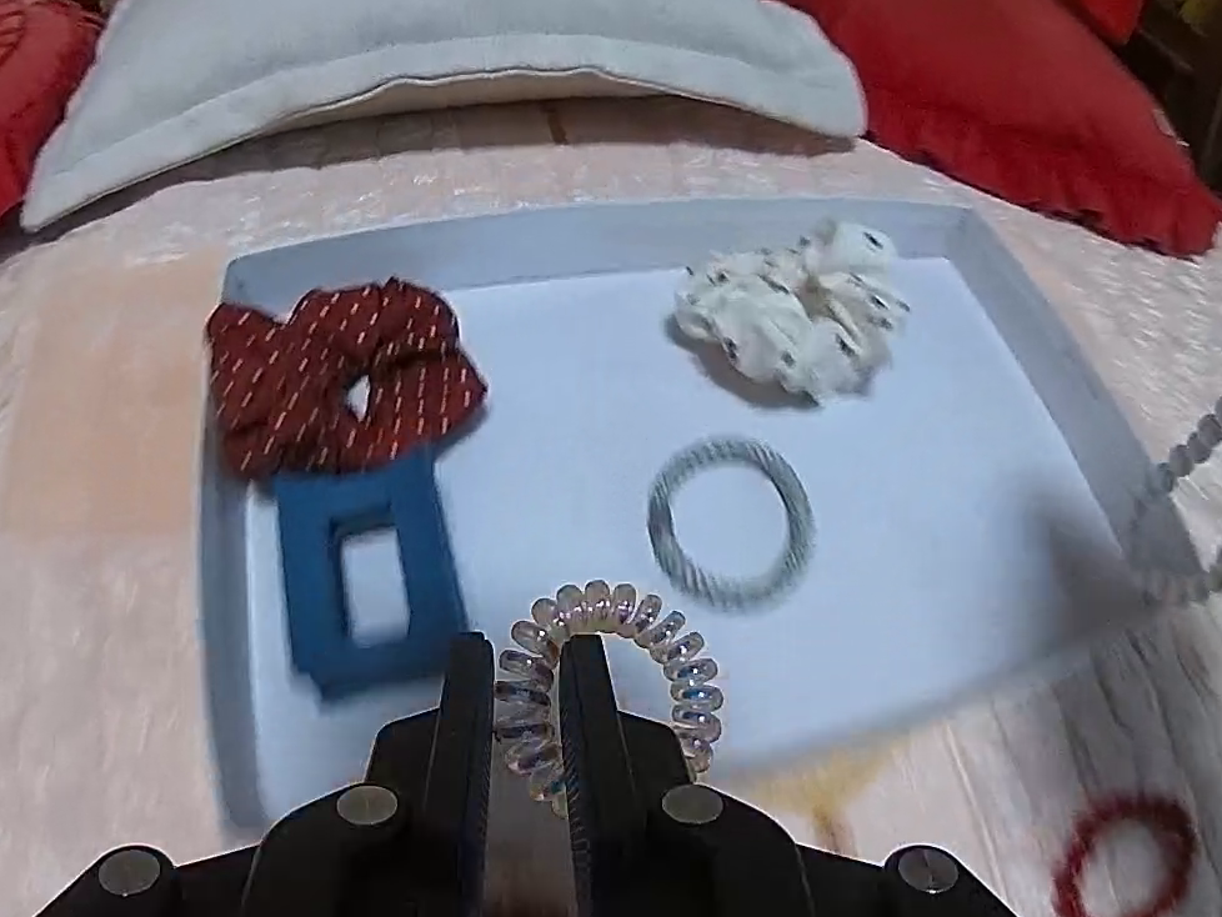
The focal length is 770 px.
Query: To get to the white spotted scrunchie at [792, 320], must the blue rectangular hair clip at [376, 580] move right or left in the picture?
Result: right
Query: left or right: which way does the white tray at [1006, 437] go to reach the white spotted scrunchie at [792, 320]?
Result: left
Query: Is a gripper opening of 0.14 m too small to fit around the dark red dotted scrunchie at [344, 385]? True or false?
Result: false
